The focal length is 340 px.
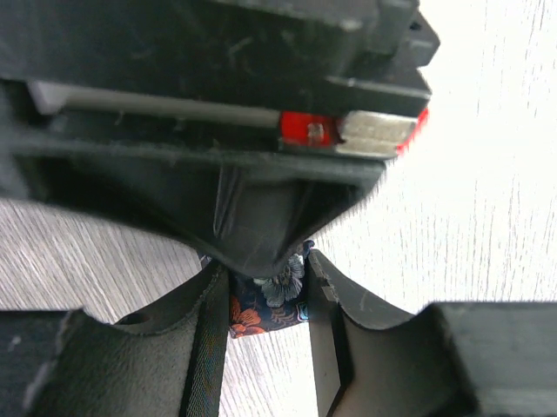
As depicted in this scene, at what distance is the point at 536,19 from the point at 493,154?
2.13 inches

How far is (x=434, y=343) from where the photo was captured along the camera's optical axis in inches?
1.55

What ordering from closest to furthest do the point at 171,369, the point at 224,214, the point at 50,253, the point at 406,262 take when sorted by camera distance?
the point at 171,369 → the point at 224,214 → the point at 50,253 → the point at 406,262

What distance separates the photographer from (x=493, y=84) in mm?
142

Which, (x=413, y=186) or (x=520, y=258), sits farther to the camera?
(x=520, y=258)

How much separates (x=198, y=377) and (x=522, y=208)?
17.4 centimetres

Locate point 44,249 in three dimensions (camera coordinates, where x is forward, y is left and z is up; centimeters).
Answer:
(14.9, 10.4, -1.7)

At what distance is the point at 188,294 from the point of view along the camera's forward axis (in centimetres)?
9.1

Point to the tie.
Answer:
[274, 304]

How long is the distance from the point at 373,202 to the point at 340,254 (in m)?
0.031

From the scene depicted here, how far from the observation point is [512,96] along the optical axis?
0.145 metres

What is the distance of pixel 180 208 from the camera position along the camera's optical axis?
3.26 inches

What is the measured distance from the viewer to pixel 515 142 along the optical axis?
0.154 meters

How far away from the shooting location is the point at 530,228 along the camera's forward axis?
175mm

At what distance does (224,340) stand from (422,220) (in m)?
0.109

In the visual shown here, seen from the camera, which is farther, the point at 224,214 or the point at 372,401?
the point at 224,214

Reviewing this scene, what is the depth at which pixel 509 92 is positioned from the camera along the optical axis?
14.4cm

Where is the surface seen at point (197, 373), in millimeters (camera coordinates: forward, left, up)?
(72, 17, -35)
